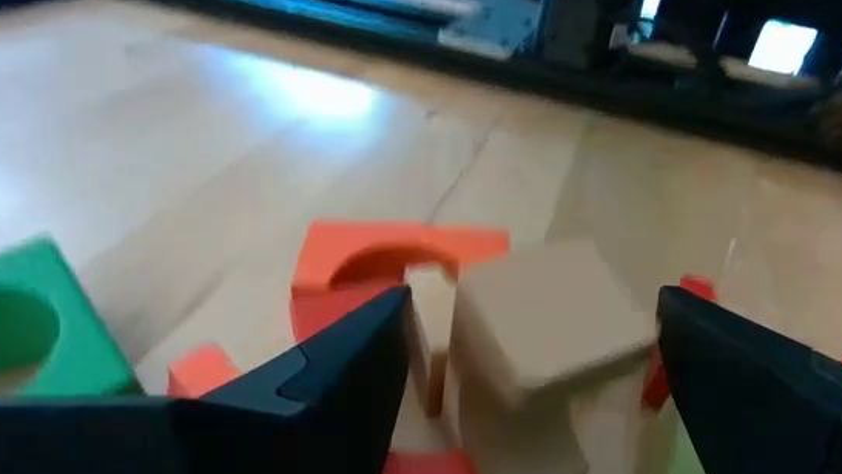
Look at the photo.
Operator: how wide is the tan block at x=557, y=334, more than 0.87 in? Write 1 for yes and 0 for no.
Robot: 1
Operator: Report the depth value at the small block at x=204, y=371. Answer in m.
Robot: I'd say 0.107 m.
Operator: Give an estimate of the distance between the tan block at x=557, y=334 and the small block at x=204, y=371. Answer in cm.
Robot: Somewhere around 7.6 cm.
